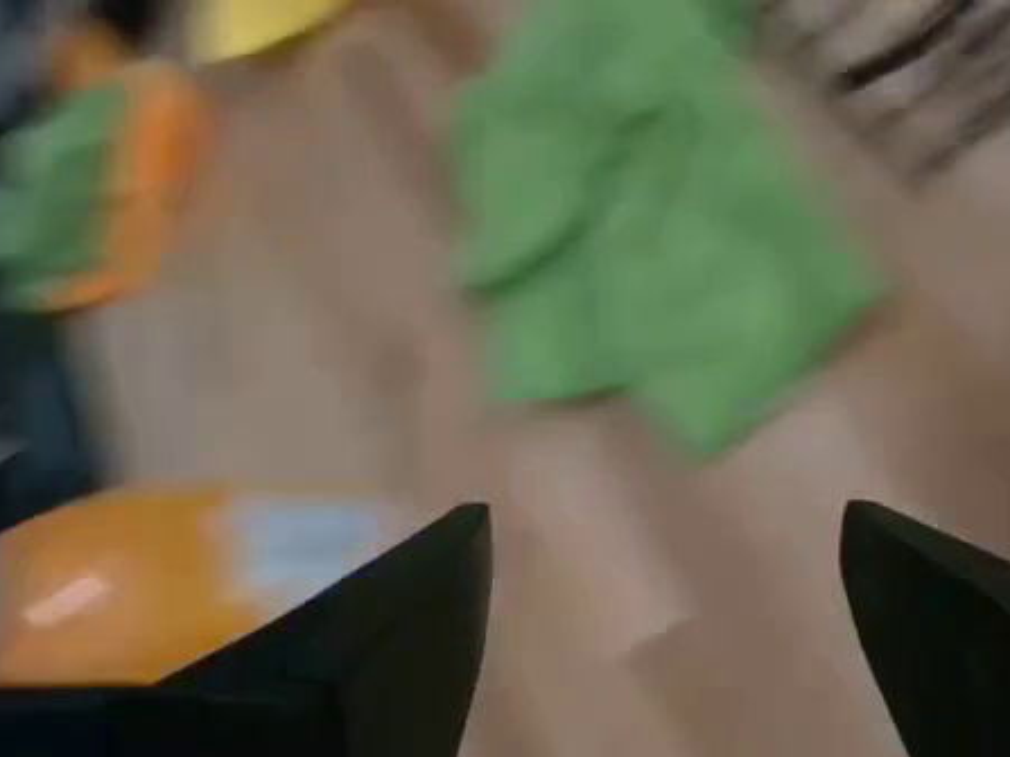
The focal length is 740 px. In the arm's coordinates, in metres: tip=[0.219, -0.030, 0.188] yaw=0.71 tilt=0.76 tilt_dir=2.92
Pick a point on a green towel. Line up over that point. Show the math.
Green towel: pixel (663, 270)
Going straight down, the gripper lands at: (896, 559)
Offset right in the picture: about -0.090 m
Offset up in the picture: about 0.133 m
Picture right, in the arm's axes = (cos(yaw), sin(yaw)) = (cos(0.71), sin(0.71)) = (0.758, 0.652)
Picture up, in the arm's axes = (-sin(yaw), cos(yaw)) = (-0.652, 0.758)
Move = offset right * picture right + offset up * picture up = -0.090 * (0.758, 0.652) + 0.133 * (-0.652, 0.758) = (-0.155, 0.042) m
Target = tip + move = (0.219, -0.030) + (-0.155, 0.042) = (0.064, 0.012) m
Distance to move = sqrt((-0.155)^2 + 0.042^2) = 0.161 m
Lined up before the move (within 0.02 m)? 0.161 >= 0.02, so no
